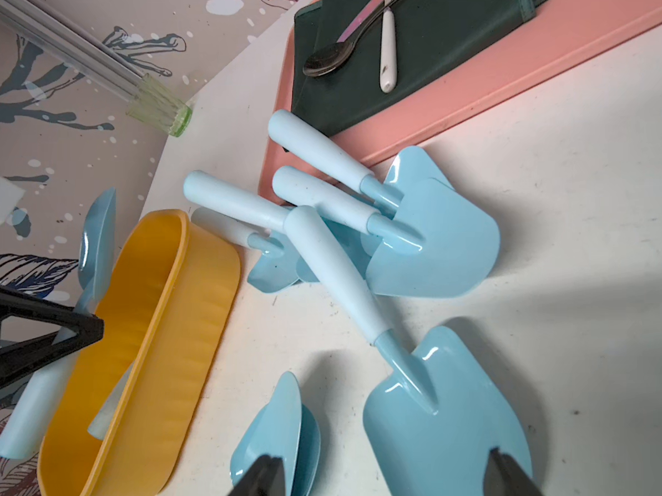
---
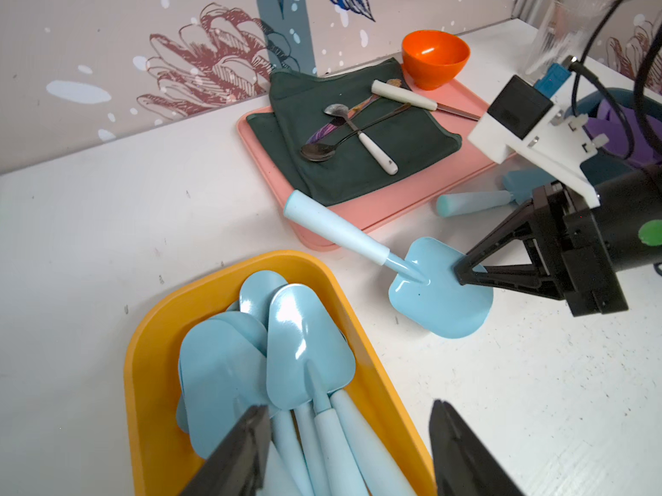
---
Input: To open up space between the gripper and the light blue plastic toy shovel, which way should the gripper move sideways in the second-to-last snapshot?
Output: Left
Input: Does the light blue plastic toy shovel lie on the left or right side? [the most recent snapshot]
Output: Right
